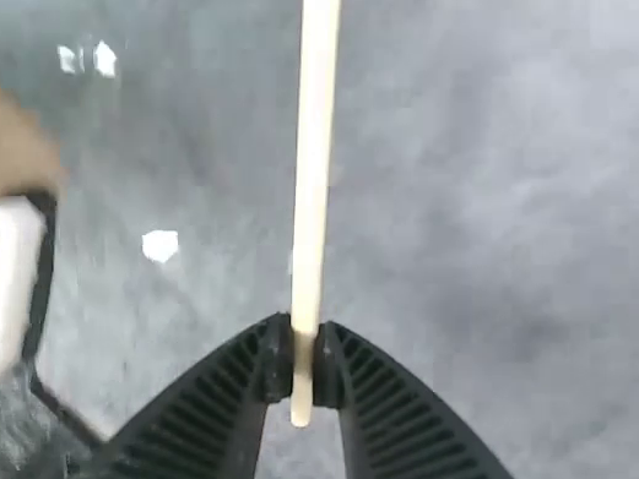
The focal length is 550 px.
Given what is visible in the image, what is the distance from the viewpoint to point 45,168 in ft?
0.572

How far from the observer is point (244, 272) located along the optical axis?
0.176 metres

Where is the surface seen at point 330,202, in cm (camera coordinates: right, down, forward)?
(0.3, -1.1, 16.9)

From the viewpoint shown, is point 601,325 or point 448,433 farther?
point 601,325

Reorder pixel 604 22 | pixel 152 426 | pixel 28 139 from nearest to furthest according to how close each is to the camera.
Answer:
1. pixel 152 426
2. pixel 604 22
3. pixel 28 139

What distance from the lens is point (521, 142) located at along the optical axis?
0.526 feet

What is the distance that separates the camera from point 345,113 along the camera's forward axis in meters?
0.163

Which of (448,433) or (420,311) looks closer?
(448,433)

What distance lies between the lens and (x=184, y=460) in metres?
0.087

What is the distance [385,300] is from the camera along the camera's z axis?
0.173 m

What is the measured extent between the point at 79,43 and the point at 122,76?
0.015 meters

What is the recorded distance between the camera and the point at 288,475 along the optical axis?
0.187 meters

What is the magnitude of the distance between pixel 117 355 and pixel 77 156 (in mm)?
65

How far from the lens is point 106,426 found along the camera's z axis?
0.190 m

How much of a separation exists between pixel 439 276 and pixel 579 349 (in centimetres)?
5.0

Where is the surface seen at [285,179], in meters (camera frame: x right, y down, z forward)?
(-0.010, -0.018, 0.169)

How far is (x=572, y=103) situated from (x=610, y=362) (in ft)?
0.266

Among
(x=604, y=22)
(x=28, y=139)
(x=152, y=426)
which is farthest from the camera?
(x=28, y=139)

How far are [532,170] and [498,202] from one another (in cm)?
1.3

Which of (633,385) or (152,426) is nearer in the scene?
(152,426)

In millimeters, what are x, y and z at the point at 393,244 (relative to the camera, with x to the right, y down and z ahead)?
(23, 2, 170)

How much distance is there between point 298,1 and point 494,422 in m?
0.143

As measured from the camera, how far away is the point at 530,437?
0.177m
